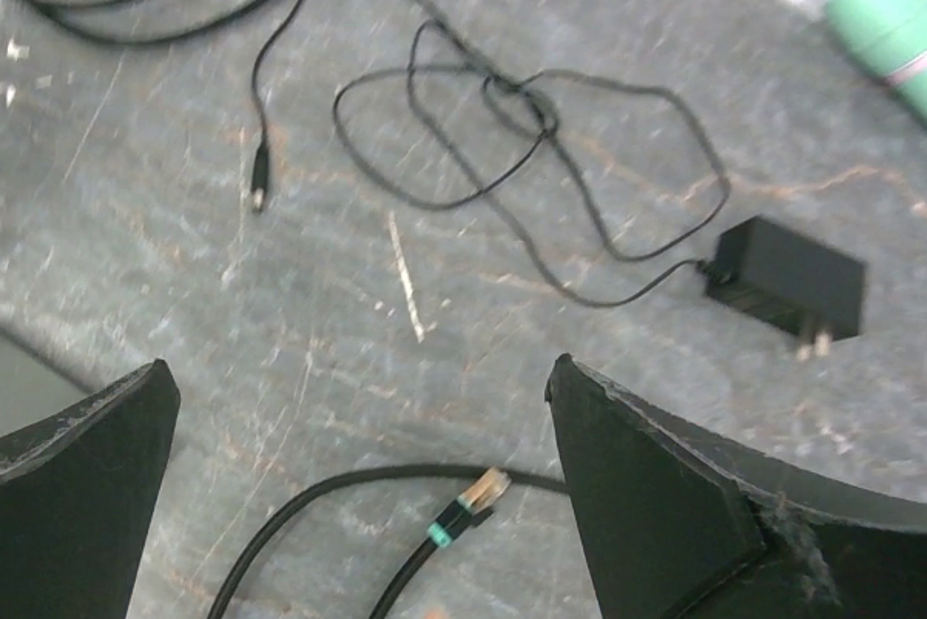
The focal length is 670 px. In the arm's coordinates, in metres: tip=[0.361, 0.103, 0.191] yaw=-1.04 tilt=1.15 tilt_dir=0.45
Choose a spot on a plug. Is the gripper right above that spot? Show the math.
Plug: pixel (782, 278)
Spot straight below the gripper: (300, 429)
Gap right in the picture ≈ 0.247 m
Gap up in the picture ≈ 0.077 m
Picture right, in the arm's axes = (cos(yaw), sin(yaw)) = (cos(-1.04), sin(-1.04)) = (0.506, -0.862)
Picture up, in the arm's axes = (-sin(yaw), cos(yaw)) = (0.862, 0.506)
Move = gap right × picture right + gap up × picture up = 0.247 × (0.506, -0.862) + 0.077 × (0.862, 0.506) = (0.191, -0.174) m
Target = tip + move = (0.361, 0.103) + (0.191, -0.174) = (0.552, -0.071) m
Length of the move = √(0.191² + (-0.174)²) = 0.258 m
Lined up (within 0.02 m)? 0.258 ≥ 0.02, so no
